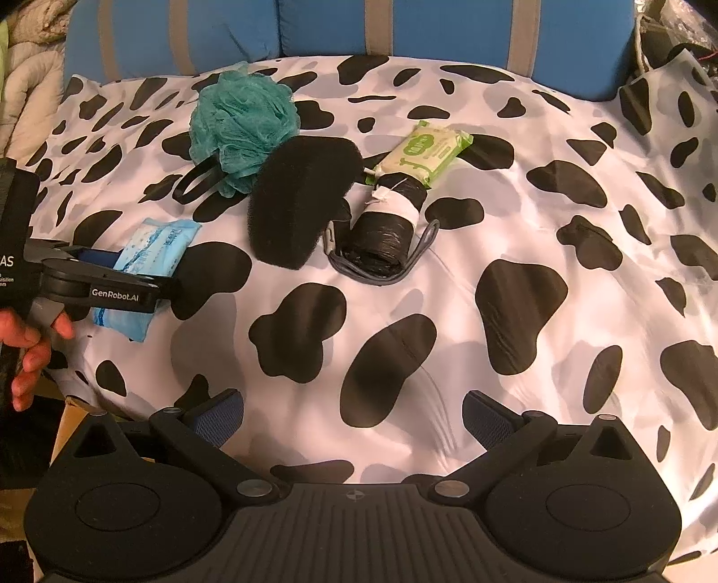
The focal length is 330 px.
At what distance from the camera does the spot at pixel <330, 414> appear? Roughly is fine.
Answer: 0.21 metres
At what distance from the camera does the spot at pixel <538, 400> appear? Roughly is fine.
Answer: 0.19 metres
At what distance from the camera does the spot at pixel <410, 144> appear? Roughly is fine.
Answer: 0.29 metres
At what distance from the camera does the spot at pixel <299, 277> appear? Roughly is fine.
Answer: 0.25 metres
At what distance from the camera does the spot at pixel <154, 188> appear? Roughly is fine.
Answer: 0.33 metres
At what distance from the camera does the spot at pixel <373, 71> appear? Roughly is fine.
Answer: 0.40 metres
